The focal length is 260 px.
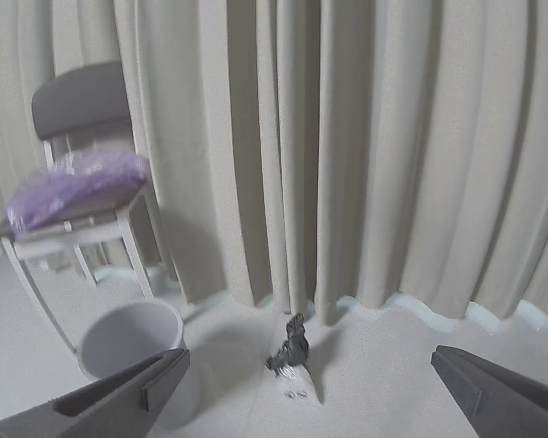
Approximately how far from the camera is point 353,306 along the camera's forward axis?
2.684ft

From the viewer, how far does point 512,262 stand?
523 mm

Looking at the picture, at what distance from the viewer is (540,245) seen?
48.8 centimetres

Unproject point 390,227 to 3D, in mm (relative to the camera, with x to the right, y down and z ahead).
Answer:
(299, 21, 639)

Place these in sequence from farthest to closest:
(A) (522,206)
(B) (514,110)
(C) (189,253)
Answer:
(C) (189,253) → (A) (522,206) → (B) (514,110)

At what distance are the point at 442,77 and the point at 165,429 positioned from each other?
1.028 meters

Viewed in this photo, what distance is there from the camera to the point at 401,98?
489 millimetres

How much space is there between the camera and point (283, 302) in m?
0.767

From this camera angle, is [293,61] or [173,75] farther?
[173,75]

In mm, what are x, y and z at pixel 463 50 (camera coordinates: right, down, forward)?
(396, -368, 421)

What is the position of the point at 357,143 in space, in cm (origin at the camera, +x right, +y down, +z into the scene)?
(19.6, -18.1, 60.1)

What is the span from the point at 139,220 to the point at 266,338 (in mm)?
655

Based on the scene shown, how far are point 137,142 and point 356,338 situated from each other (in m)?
0.879

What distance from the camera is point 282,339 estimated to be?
733 mm

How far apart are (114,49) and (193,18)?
398 mm

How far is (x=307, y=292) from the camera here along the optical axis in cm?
76.8

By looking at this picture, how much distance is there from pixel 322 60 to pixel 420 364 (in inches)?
30.09

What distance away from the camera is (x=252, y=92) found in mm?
579

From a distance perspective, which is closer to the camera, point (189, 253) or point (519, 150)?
point (519, 150)

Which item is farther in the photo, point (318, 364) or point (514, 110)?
point (318, 364)

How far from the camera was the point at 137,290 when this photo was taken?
3.192 feet

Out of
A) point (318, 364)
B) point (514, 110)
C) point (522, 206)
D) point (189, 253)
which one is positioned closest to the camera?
point (514, 110)

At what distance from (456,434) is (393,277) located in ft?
1.488
